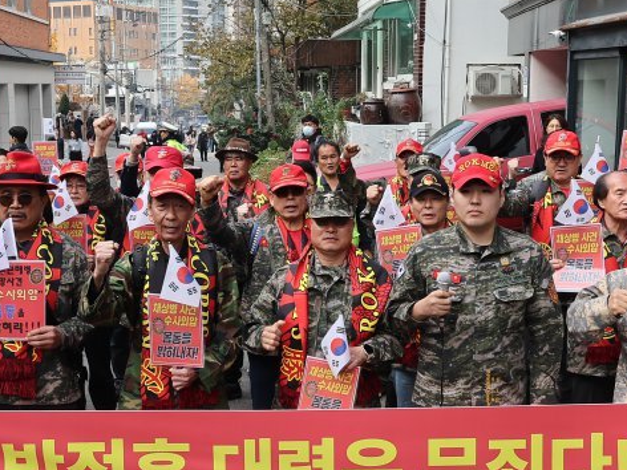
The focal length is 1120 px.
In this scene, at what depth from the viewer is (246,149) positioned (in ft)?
28.1

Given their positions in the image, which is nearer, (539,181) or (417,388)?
(417,388)

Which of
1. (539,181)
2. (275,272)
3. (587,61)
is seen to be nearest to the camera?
(275,272)

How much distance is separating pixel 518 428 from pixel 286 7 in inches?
1306

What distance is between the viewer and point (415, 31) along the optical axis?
2430 cm

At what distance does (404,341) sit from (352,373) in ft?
1.26

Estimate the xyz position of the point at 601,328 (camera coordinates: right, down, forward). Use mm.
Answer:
(1195, 393, 4719)

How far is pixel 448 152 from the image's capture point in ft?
41.9

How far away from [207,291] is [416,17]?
19300 millimetres

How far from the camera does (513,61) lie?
2073 cm

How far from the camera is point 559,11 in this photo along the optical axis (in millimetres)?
14194

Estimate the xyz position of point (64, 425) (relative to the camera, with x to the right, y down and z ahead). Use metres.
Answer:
(-0.96, 0.74, 4.25)

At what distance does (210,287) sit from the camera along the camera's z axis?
518 cm

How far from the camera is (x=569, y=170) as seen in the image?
24.6 ft

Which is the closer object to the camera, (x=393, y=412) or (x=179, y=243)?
(x=393, y=412)

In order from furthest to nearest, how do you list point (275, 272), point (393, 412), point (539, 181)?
1. point (539, 181)
2. point (275, 272)
3. point (393, 412)

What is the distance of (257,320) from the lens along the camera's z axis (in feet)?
17.1

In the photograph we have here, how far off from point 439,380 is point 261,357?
1.25 m

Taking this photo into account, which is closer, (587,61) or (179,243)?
(179,243)

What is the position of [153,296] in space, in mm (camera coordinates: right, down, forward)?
(-681, 262, 4709)

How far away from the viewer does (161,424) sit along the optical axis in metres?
4.24

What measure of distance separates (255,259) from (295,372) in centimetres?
137

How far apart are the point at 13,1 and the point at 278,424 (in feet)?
146
